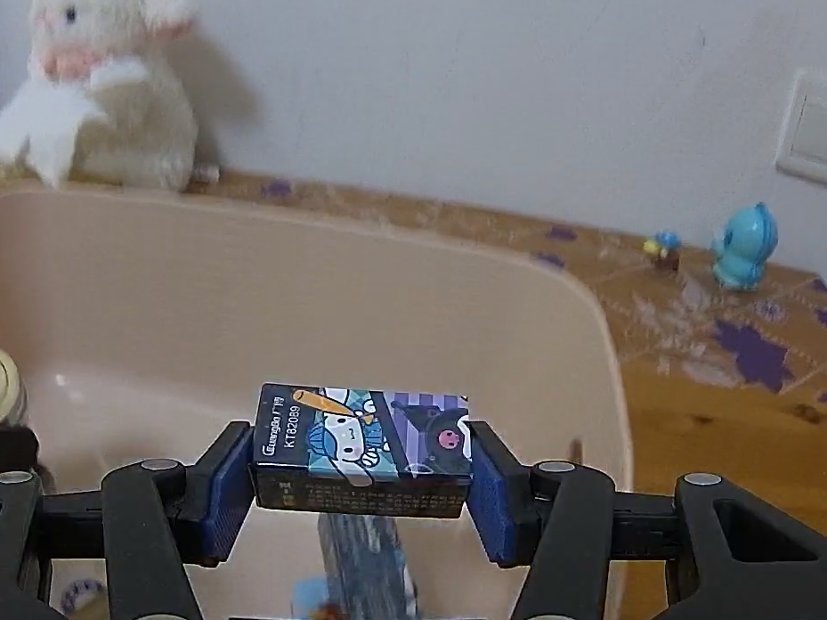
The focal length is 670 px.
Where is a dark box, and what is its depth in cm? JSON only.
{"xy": [328, 449], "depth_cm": 12.7}
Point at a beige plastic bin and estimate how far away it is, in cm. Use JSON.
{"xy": [144, 317], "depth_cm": 32.0}
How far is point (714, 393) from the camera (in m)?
0.372
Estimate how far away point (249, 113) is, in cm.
58.8
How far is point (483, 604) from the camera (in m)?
0.248
